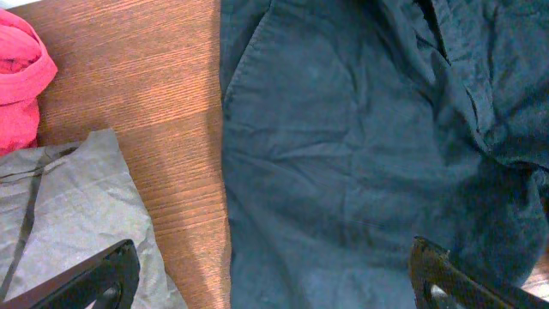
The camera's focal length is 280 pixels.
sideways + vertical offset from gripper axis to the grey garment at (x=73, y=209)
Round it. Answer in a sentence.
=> It's 16 cm left and 6 cm down in the gripper's frame.
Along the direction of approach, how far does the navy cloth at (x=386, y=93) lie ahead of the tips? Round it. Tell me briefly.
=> About 20 cm.
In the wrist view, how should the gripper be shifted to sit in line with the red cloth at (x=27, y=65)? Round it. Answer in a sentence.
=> Shift 22 cm left and 4 cm up.
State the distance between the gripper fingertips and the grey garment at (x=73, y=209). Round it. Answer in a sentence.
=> It measures 20 cm.
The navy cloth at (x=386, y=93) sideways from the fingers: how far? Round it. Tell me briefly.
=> From here, 11 cm right.
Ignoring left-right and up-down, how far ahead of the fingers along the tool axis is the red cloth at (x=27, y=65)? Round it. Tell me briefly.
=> 19 cm forward.
